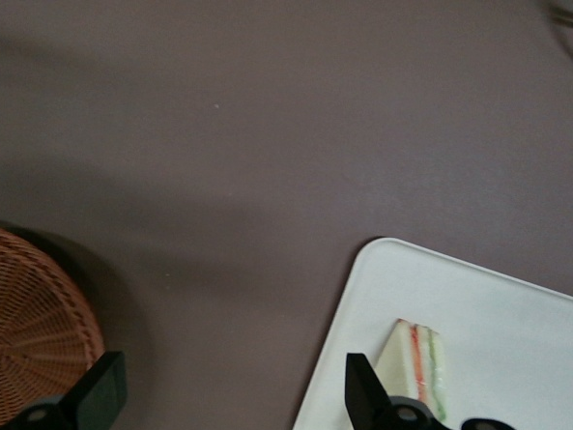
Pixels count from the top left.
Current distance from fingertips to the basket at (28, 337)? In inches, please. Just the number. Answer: 13.5
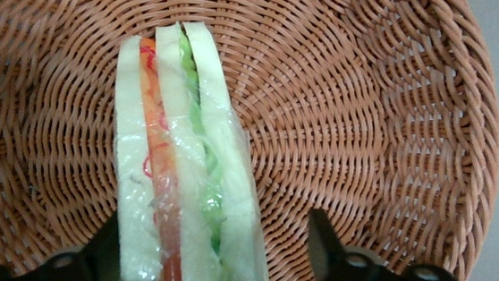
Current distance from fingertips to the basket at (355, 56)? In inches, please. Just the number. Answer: 4.7
